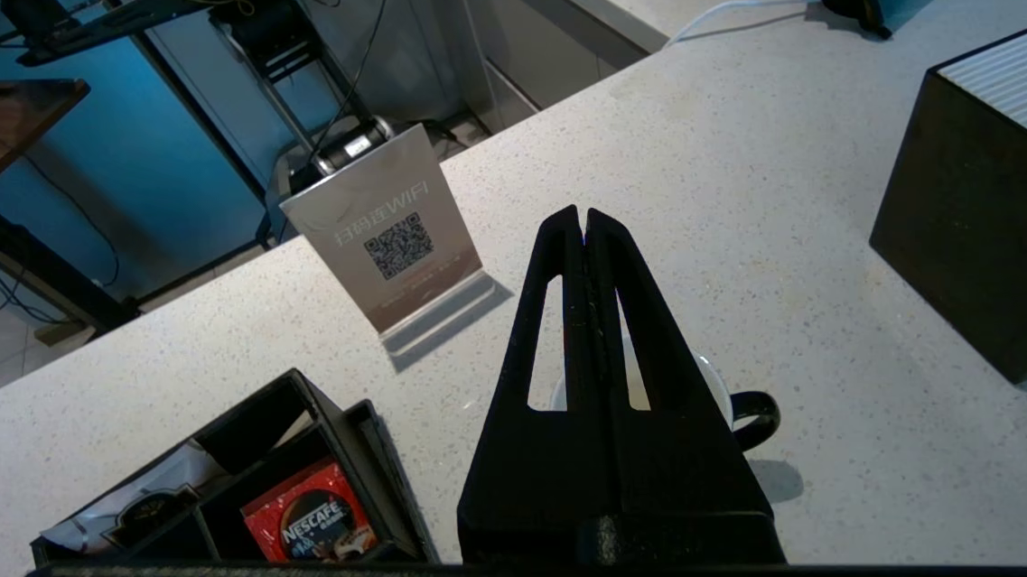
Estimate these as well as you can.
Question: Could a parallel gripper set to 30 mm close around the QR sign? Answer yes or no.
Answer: no

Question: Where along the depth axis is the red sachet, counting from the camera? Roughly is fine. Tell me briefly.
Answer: That's 341 mm.

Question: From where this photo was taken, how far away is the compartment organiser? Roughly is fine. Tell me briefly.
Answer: The depth is 331 mm.

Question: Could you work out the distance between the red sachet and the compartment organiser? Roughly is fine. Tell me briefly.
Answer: Roughly 47 mm in a straight line.

